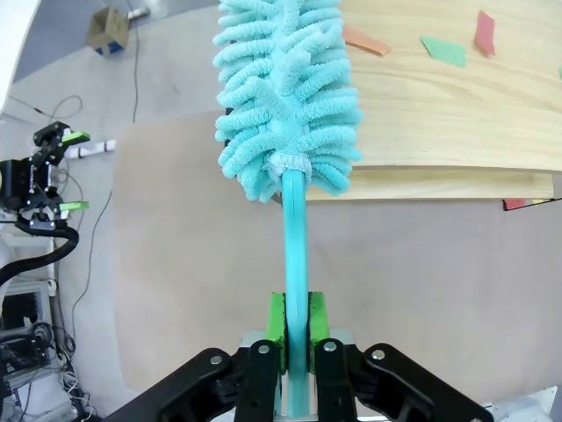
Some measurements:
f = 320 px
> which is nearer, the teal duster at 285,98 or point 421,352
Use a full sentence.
Of the teal duster at 285,98 and point 421,352, nearest the camera position is the teal duster at 285,98.
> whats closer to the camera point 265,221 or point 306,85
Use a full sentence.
Of point 265,221 and point 306,85, the camera is closer to point 306,85.
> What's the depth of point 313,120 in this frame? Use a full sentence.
The distance from the camera to point 313,120 is 13.3 cm.
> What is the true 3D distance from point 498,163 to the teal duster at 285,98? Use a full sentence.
distance from point 498,163 to the teal duster at 285,98 is roughly 15.0 cm
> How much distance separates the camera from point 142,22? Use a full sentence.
The camera is separated from point 142,22 by 163.9 cm.
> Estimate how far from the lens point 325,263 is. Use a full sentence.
The estimated depth of point 325,263 from the camera is 53.4 cm.
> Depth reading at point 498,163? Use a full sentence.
In camera coordinates, point 498,163 has a depth of 17.2 cm.
